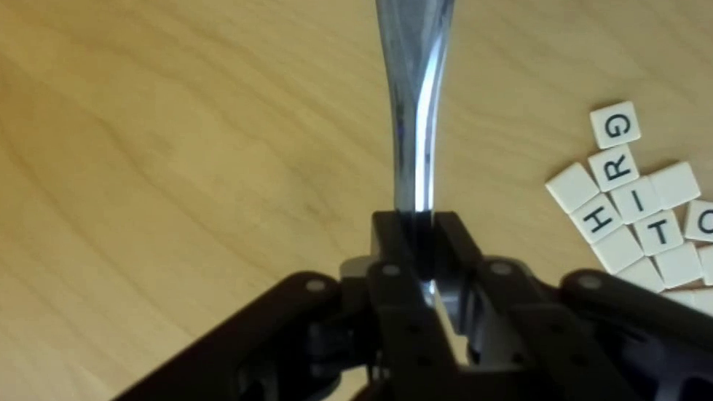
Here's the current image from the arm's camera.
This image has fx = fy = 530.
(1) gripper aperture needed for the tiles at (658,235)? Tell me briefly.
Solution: Just about 2.0 cm.
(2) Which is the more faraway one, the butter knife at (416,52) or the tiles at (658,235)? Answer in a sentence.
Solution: The tiles are more distant.
